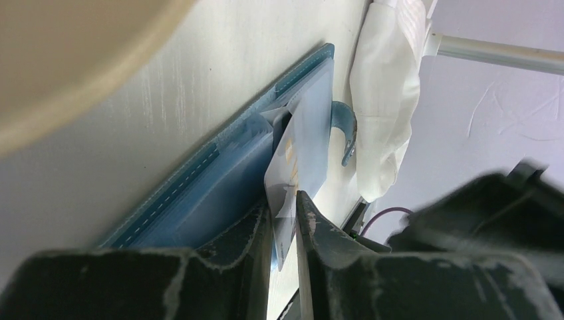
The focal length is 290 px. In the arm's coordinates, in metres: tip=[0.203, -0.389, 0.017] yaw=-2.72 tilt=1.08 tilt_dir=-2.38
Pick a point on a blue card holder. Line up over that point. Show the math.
Blue card holder: at (179, 219)
Where the gripper would land: (265, 190)
Offset right in the picture ≈ -0.060 m
Offset up in the picture ≈ 0.036 m (measured parallel to the ground, though from here the point appears below the landing spot)
Picture right, in the arm's axes = (cos(yaw), sin(yaw)) = (cos(-2.72), sin(-2.72)) = (-0.912, -0.409)
Picture up, in the arm's axes = (-sin(yaw), cos(yaw)) = (0.409, -0.912)
Move = offset right × picture right + offset up × picture up = -0.060 × (-0.912, -0.409) + 0.036 × (0.409, -0.912) = (0.069, -0.008) m
Goal = tip + move = (0.203, -0.389) + (0.069, -0.008) = (0.272, -0.397) m
Length of the move = √(0.069² + (-0.008)²) = 0.069 m
Lined up before moving (within 0.02 m)? 0.069 ≥ 0.02, so no
